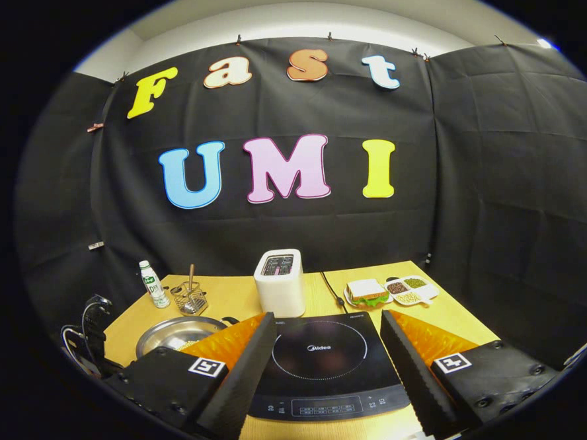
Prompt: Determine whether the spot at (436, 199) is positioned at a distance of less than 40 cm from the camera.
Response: no

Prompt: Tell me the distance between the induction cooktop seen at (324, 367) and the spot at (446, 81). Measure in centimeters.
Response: That's roughly 147.4 cm.

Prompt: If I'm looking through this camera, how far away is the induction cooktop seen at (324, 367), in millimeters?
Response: 313 mm or so.

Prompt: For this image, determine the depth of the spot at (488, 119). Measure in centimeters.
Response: It's about 53.0 cm away.

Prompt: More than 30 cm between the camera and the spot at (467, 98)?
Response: yes

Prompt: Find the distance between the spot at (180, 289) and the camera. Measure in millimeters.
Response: Somewhere near 749 mm.

